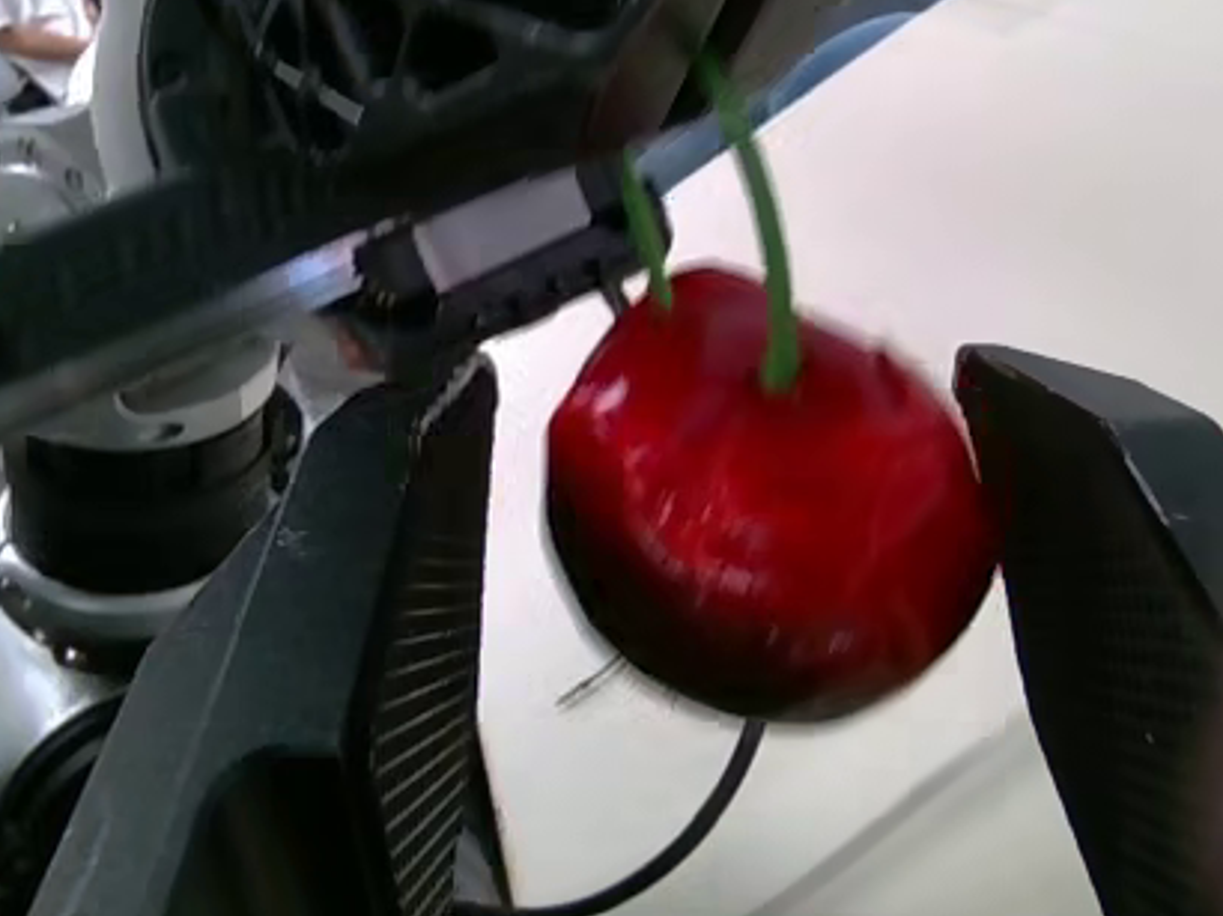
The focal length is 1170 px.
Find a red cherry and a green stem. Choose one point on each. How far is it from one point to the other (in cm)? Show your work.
Red cherry: pixel (780, 553), depth ~ 8.2 cm
Green stem: pixel (786, 338), depth ~ 8.4 cm
Difference in the image plane ~ 1.5 cm
Depth difference = 8.4 - 8.2 = 0.2 cm
Distance = sqrt(difference in the image plane**2 + depth difference**2) = sqrt(1.5**2 + 0.2**2) = 1.5 cm
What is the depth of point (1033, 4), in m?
0.611
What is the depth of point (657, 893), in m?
0.317
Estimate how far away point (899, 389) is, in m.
0.082
